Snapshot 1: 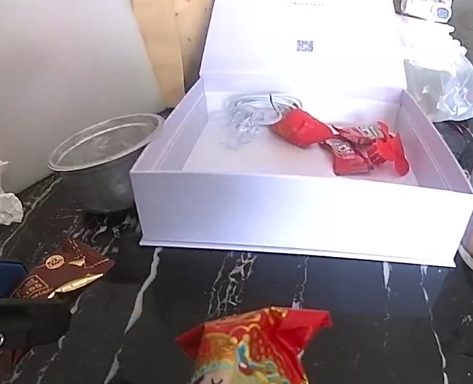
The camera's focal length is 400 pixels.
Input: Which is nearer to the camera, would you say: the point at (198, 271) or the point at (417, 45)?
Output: The point at (198, 271).
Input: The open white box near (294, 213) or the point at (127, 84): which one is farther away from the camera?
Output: The point at (127, 84).
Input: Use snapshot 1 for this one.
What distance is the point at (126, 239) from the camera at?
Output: 28.6 cm.
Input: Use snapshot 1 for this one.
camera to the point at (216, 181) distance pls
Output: 24.3 cm.
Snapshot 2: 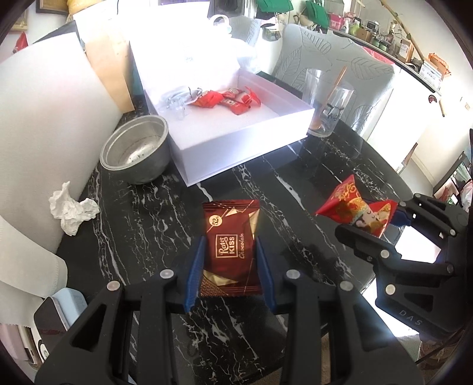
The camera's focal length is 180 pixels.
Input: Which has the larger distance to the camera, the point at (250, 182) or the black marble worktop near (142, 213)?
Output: The point at (250, 182).
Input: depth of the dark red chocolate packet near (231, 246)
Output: 11.7 cm.
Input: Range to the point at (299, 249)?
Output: 18.1 cm.
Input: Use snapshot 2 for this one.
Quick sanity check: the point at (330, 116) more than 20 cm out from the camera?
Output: Yes.
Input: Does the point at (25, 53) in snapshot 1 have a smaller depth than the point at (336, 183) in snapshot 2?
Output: No.
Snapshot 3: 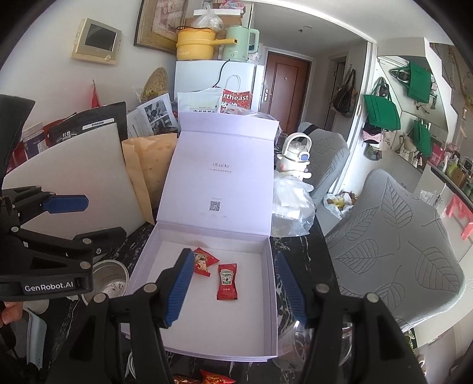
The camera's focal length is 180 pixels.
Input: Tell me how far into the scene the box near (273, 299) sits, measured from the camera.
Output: 24.3 cm.
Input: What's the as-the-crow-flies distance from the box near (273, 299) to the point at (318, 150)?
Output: 67.0 cm.
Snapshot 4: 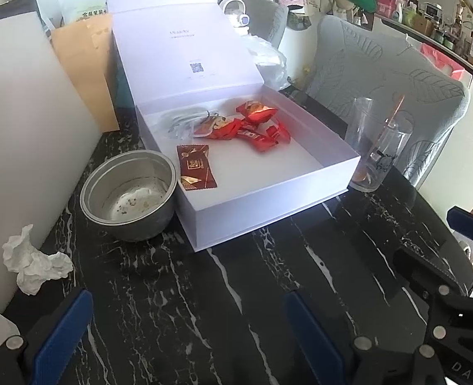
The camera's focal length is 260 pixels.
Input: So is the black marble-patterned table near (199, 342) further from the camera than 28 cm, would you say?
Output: No.
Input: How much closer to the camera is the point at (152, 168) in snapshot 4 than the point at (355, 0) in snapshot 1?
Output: 18.8 cm.
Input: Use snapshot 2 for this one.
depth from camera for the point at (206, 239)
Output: 12.1 cm.
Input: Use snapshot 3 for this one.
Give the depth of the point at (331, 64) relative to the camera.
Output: 206.9 cm.
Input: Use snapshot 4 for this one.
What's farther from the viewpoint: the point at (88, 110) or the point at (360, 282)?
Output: The point at (88, 110).
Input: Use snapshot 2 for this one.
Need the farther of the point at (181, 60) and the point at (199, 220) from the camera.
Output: The point at (181, 60).
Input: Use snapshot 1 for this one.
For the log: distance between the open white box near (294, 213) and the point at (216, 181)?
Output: 5.2 cm.
